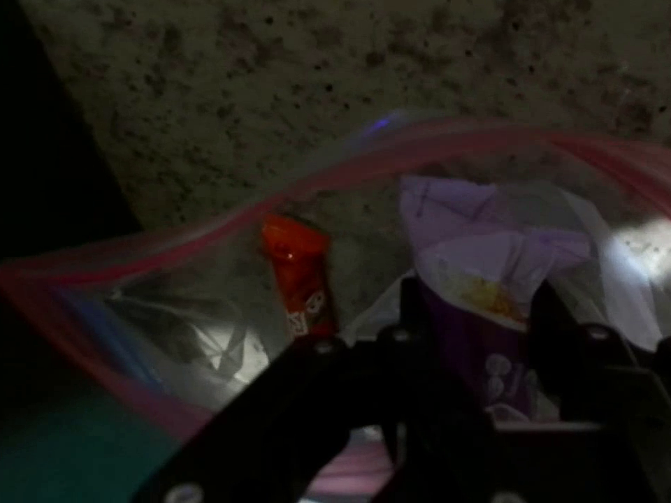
Input: The spot at (340, 51) is how far from the camera? I need it in cm.
Output: I'd estimate 15.7 centimetres.
Input: Along the viewing direction, how far away is the spot at (66, 388)? I need it in cm.
Output: 17.6 centimetres, roughly.
Input: Distance to the spot at (385, 307) exceeds distance to the spot at (623, 308) by how much? I need it in cm.
Output: It's 2.7 centimetres deeper.
Input: Please tell me the depth of the spot at (538, 380) as seen from the camera. I need it in cm.
Output: Looks like 14.7 centimetres.
Input: What distance is the spot at (250, 180) from the camera at? I need it in cm.
Output: Close to 19.1 centimetres.
